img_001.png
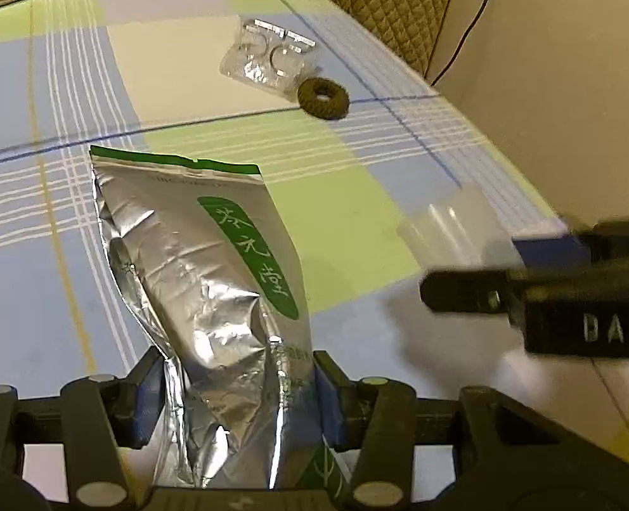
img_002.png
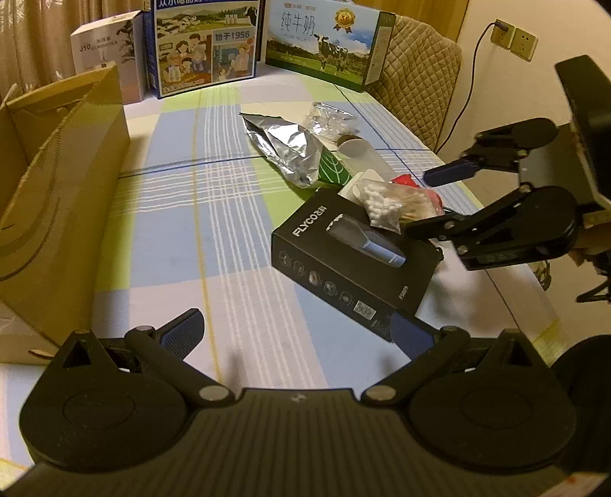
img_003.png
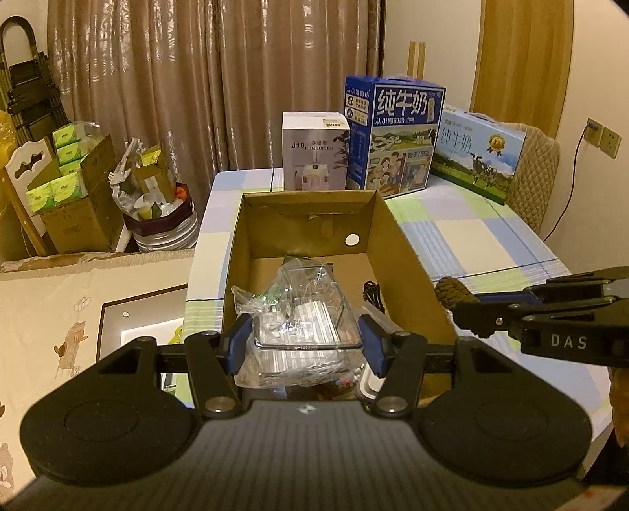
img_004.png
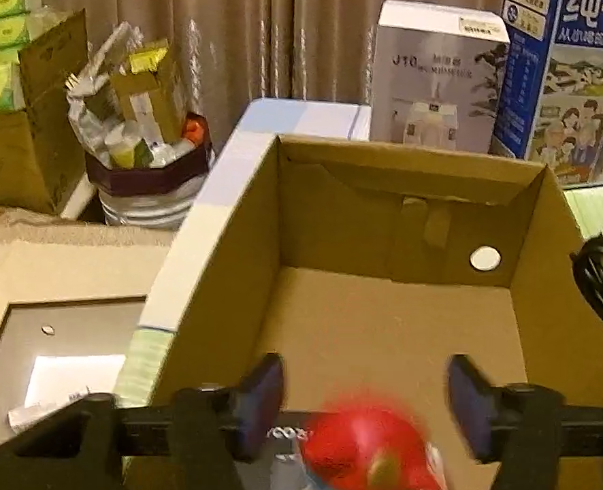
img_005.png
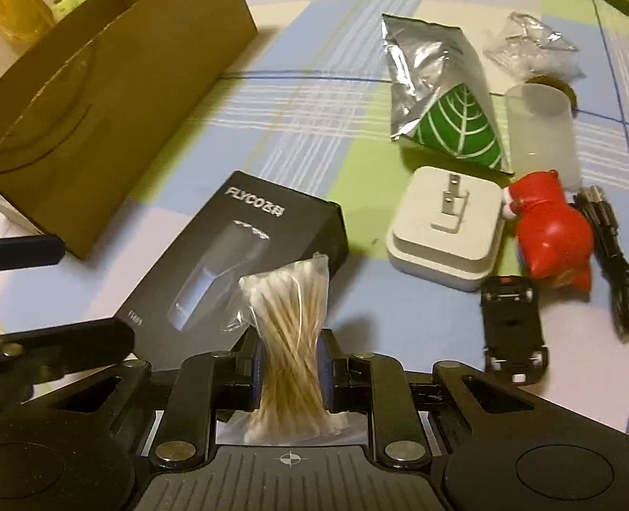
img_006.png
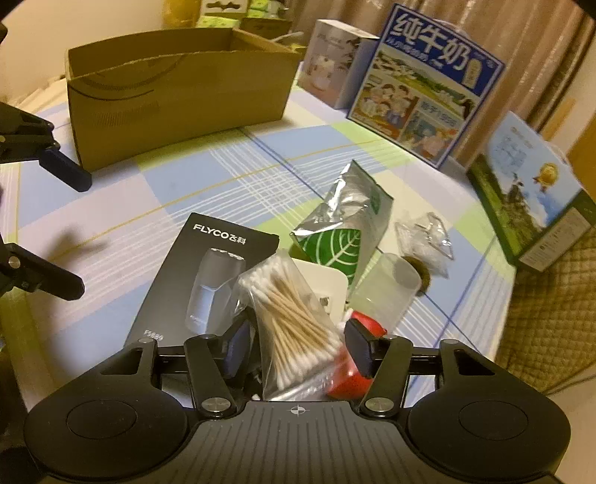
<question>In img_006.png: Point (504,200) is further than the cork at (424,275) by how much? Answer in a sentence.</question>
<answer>The front-to-back separation from the cork at (424,275) back to point (504,200) is 5.1 in.</answer>
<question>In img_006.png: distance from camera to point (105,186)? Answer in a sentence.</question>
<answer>The estimated depth of point (105,186) from the camera is 10.3 in.</answer>
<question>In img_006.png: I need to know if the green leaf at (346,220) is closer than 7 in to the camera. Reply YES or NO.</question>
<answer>NO.</answer>
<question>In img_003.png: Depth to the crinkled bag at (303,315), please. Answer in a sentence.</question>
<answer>The image puts the crinkled bag at (303,315) at a depth of 6.6 in.</answer>
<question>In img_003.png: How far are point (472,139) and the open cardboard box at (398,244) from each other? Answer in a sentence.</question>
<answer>Between point (472,139) and the open cardboard box at (398,244), the distance is 20.6 in.</answer>
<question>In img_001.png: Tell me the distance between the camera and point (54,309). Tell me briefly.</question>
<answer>The depth of point (54,309) is 8.5 in.</answer>
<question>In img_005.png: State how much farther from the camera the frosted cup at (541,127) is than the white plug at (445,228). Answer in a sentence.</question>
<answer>Compared with the white plug at (445,228), the frosted cup at (541,127) is farther from the lens by 2.0 in.</answer>
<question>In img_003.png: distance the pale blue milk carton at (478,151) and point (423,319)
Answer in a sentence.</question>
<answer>A straight line from the pale blue milk carton at (478,151) to point (423,319) would be 23.7 in long.</answer>
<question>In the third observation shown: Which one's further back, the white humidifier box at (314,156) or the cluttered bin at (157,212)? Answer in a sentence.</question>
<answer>Between the white humidifier box at (314,156) and the cluttered bin at (157,212), the one lying at greater depth is the cluttered bin.</answer>
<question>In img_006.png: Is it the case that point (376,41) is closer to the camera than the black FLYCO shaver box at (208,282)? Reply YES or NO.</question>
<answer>NO.</answer>
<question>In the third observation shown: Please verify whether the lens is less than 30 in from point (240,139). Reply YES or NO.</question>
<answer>NO.</answer>
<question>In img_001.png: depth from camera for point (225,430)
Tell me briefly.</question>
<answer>Point (225,430) sits 4.8 in from the camera.</answer>
